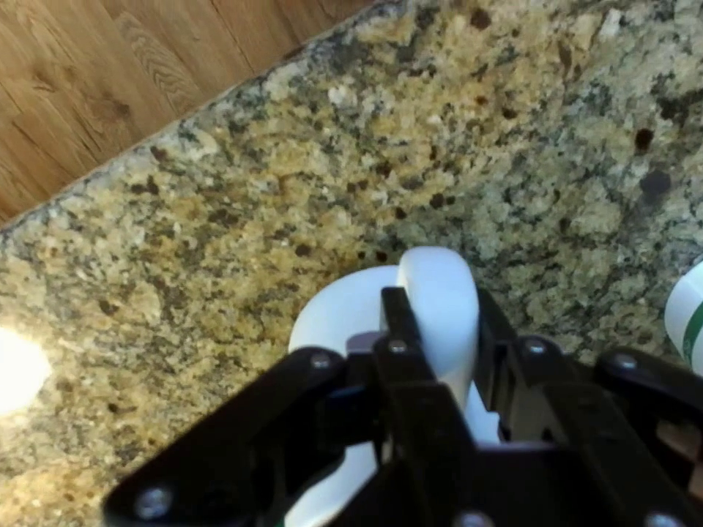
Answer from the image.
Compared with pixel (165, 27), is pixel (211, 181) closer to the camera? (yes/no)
yes

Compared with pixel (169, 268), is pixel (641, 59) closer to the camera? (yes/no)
yes

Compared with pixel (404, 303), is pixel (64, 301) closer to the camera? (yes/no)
no

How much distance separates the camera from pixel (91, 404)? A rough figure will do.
About 30cm from the camera.

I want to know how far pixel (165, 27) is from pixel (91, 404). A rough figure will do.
~88cm

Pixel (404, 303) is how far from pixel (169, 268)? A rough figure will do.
Best guess: 15cm.

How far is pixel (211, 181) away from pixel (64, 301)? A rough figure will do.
I get 10cm.

